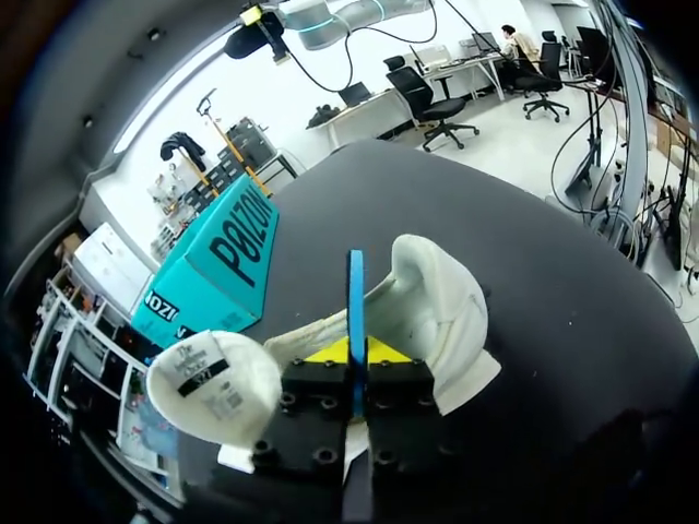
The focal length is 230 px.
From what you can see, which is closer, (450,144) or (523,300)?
(523,300)

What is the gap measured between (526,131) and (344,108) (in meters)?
2.112

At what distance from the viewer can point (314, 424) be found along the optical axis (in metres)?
0.058

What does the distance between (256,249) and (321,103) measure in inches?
108.48

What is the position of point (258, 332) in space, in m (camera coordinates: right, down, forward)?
(-0.147, 0.115, 0.317)

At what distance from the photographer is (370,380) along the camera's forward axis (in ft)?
0.243

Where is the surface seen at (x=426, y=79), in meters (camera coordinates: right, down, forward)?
(0.861, -2.127, 2.048)

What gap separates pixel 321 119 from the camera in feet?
7.645

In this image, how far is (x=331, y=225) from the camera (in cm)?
42.4

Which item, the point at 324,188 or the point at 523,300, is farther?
the point at 324,188

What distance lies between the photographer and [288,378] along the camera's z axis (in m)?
0.072

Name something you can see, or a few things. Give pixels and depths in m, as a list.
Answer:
- shoe (442, 311): 0.098 m
- teal shoebox (224, 263): 0.315 m
- insole (355, 317): 0.106 m

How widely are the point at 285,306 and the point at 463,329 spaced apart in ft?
0.918

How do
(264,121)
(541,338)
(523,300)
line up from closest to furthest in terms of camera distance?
(541,338), (523,300), (264,121)

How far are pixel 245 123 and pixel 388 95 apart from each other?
191.7 centimetres

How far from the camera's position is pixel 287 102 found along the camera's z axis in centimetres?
228.1

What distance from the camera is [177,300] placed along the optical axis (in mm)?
275

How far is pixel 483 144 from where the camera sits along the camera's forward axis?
1.725m
